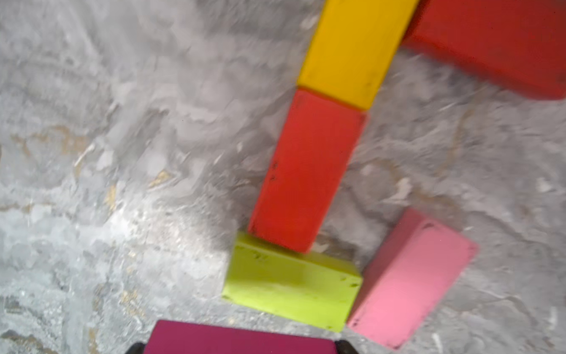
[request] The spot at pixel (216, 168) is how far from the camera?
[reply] approximately 13.4cm
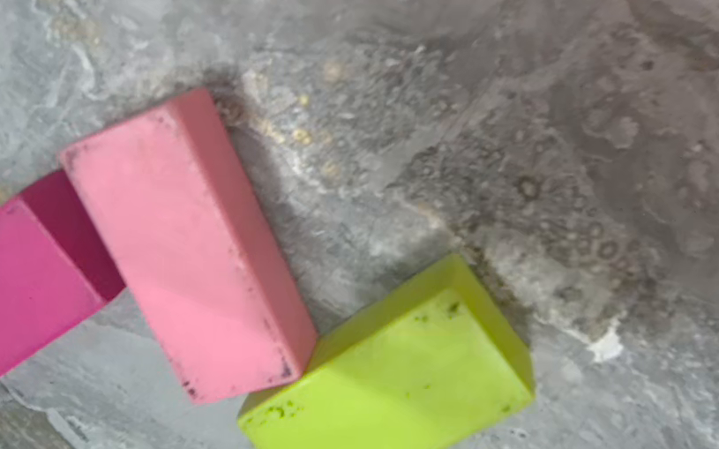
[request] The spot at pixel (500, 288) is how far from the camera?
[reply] approximately 13.0cm
